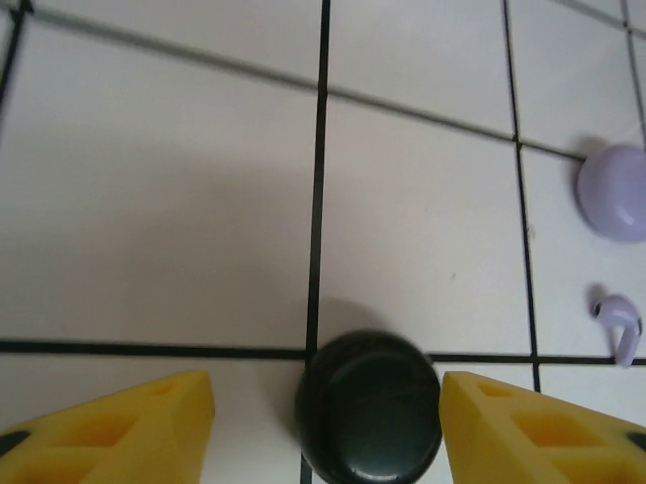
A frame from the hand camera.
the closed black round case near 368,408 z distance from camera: 12 centimeters
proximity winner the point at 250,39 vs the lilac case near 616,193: the point at 250,39
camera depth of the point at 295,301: 14 centimeters
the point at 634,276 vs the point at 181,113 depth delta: 7 centimeters
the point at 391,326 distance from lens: 15 centimeters
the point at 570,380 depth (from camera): 17 centimeters
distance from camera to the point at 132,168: 13 centimeters
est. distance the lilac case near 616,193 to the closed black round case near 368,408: 15 centimeters
